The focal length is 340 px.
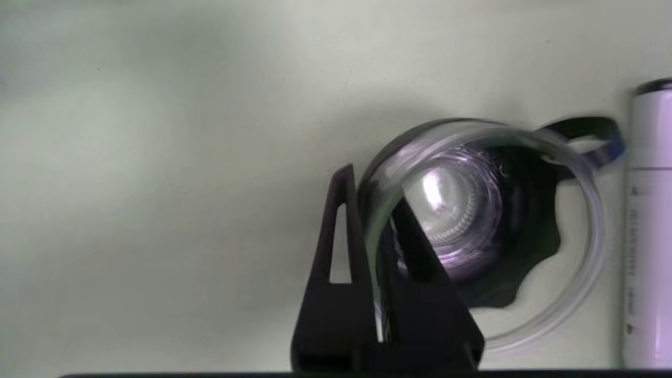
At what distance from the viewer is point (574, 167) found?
0.534 ft

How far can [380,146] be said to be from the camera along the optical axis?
147 millimetres

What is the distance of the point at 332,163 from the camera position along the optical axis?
14.8cm

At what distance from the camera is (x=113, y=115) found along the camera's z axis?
0.151 m

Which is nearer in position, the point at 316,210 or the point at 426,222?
the point at 316,210

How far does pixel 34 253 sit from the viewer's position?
15.6cm

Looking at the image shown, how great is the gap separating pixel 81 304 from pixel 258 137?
0.115m

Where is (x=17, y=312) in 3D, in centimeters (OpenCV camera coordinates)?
(-14.9, 5.7, 15.8)

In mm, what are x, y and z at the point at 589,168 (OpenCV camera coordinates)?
(117, -11, 154)

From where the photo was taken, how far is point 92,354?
0.157 metres

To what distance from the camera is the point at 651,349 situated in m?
0.146

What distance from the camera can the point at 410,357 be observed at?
8.2 cm

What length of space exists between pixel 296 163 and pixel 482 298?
0.398ft

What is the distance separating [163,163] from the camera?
15.1cm

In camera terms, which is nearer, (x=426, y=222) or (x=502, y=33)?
(x=502, y=33)

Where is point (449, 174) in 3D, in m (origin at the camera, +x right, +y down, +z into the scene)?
(0.060, -0.009, 0.177)

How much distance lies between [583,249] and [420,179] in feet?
0.278

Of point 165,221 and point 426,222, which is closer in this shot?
point 165,221

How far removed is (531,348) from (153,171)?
0.194 meters

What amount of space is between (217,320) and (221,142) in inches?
3.19

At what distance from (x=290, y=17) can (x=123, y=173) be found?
0.334 ft
